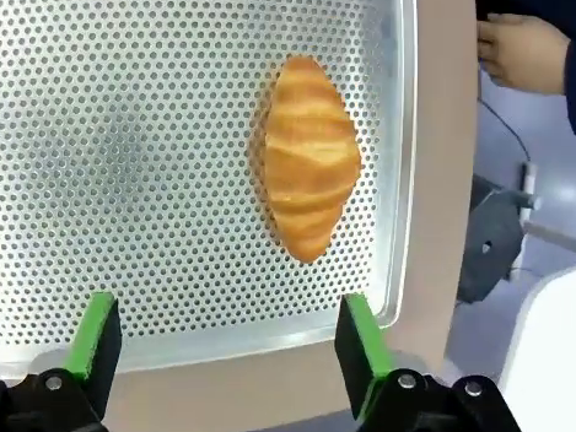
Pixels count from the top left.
[INFO] the golden croissant_width: 0.065 m
[INFO] the tray distance from lens: 0.279 m
[INFO] depth of the golden croissant: 0.278 m
[INFO] max dimension of the golden croissant: 0.141 m
